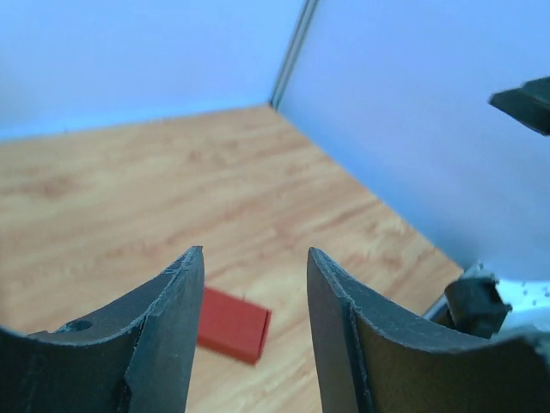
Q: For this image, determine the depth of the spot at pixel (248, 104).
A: 110.5 centimetres
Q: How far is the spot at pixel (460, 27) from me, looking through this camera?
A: 77.4 centimetres
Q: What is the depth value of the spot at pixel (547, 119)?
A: 44.8 centimetres
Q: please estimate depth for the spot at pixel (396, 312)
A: 8.7 centimetres
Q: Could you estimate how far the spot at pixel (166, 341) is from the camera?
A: 8.4 centimetres
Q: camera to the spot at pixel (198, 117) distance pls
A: 95.1 centimetres
